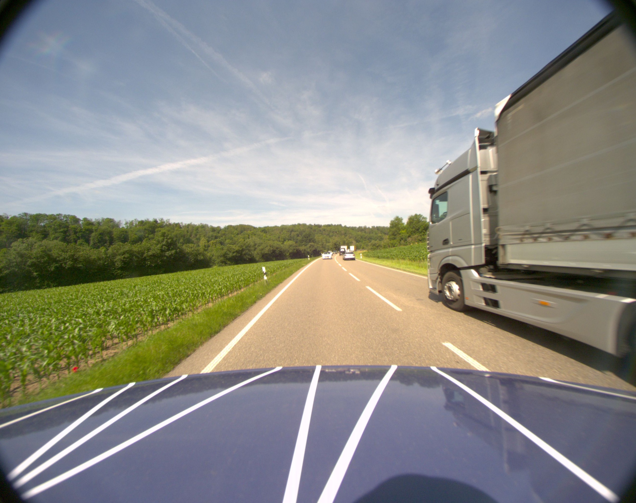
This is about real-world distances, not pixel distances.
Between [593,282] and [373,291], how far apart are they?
20.4 feet

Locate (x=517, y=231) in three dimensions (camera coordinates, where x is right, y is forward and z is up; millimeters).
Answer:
(3160, 3553, 352)

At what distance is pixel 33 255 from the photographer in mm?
42221

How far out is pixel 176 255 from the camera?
63.5 meters

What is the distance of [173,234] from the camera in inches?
2531

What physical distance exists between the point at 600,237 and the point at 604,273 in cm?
53

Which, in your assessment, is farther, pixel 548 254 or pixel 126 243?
pixel 126 243

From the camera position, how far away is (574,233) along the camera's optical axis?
2.64 meters

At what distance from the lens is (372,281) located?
11935 millimetres

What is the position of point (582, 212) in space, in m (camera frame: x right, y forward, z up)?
(3.50, 2.97, 0.55)

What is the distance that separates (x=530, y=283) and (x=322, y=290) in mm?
6965

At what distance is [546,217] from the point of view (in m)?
3.08

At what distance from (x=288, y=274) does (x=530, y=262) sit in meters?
13.2

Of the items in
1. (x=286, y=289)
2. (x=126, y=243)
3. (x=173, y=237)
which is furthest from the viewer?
(x=173, y=237)

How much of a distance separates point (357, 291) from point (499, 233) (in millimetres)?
5727

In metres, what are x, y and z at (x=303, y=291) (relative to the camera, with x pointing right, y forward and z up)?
(-0.67, 9.53, -1.60)

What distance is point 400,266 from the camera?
19.8 meters

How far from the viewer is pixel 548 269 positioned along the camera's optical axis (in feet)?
9.89

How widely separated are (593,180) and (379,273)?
13.0 m

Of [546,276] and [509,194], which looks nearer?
[546,276]

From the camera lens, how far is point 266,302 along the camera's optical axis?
7674 mm

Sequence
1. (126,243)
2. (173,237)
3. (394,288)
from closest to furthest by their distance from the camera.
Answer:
(394,288), (126,243), (173,237)

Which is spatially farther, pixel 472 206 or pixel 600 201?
pixel 472 206
